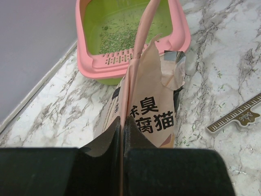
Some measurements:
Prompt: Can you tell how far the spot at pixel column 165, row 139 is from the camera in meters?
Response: 0.230 meters

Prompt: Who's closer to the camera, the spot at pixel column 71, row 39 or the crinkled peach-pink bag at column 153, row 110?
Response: the crinkled peach-pink bag at column 153, row 110

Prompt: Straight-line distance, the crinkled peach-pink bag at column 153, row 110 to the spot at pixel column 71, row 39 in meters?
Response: 0.498 meters

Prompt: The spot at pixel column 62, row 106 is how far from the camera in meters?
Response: 0.457 meters

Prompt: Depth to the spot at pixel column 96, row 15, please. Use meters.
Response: 0.553 meters

